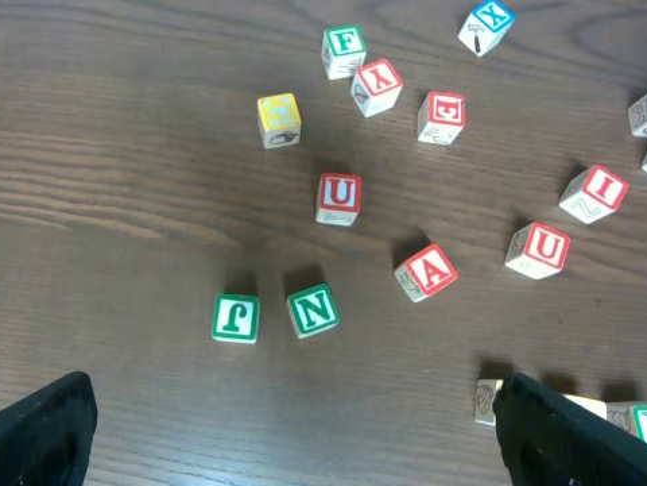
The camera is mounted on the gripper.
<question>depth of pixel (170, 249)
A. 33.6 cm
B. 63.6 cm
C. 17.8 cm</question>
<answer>A</answer>
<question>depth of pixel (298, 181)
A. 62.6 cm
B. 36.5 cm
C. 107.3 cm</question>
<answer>B</answer>
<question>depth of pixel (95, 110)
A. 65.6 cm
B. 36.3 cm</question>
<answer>B</answer>
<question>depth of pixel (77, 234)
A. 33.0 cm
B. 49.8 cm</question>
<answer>A</answer>
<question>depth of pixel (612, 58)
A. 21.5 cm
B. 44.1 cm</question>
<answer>B</answer>
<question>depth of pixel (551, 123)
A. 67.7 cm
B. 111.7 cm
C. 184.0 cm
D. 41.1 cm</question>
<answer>D</answer>
